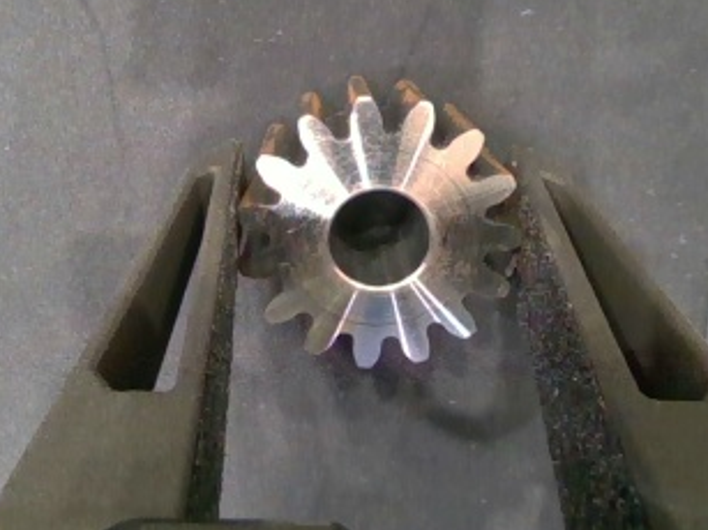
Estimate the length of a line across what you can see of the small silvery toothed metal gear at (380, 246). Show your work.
Physical size ≈ 4.2 cm
Opposite edges: (380, 107), (380, 356)
Size in pixels = 356 - 107 = 249 px
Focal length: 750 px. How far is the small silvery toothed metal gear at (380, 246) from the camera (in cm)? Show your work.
Distance = focal length × physical size / size in pixels = 750 × 4.2 / 249 = 12.7 cm
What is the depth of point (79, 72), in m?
0.131
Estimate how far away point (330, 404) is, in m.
0.148
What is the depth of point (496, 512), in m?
0.156
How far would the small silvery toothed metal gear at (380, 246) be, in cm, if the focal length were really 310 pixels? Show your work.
Distance = focal length × physical size / size in pixels = 310 × 4.2 / 249 = 5.2 cm
